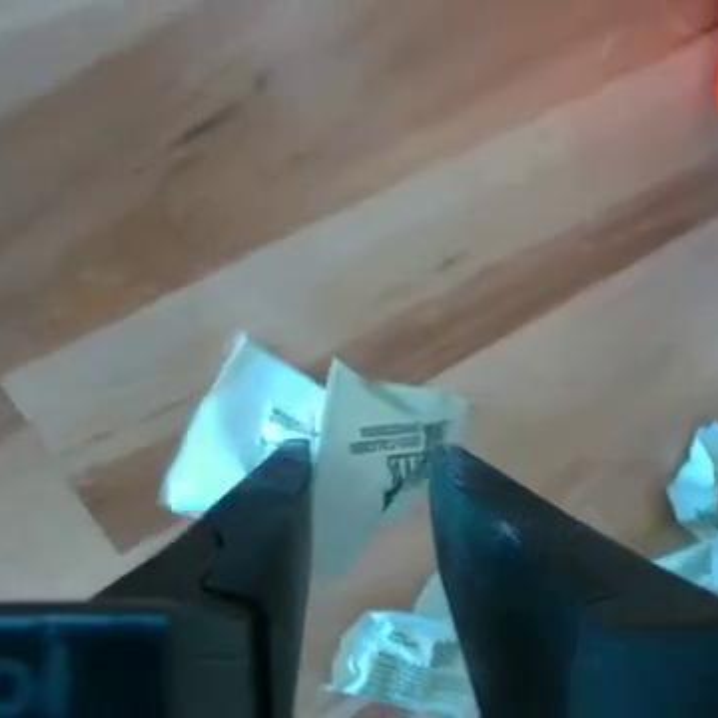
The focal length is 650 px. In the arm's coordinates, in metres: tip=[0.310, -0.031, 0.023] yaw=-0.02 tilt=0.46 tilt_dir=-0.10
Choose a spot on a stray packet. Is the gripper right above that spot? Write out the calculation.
Stray packet: at (260, 409)
Going straight down, the gripper lands at: (329, 431)
Error right in the image ~ -0.011 m
Error up in the image ~ 0.004 m
Image right, in the arm's axes = (cos(yaw), sin(yaw)) = (cos(-0.02), sin(-0.02)) = (1.000, -0.020)
Image up, in the arm's axes = (-sin(yaw), cos(yaw)) = (0.020, 1.000)
Move = error right * image right + error up * image up = -0.011 * (1.000, -0.020) + 0.004 * (0.020, 1.000) = (-0.011, 0.004) m
Target = tip + move = (0.310, -0.031) + (-0.011, 0.004) = (0.299, -0.027) m
Length of the move = sqrt((-0.011)**2 + 0.004**2) = 0.012 m
Lined up (within 0.02 m)? 0.012 < 0.02, so yes
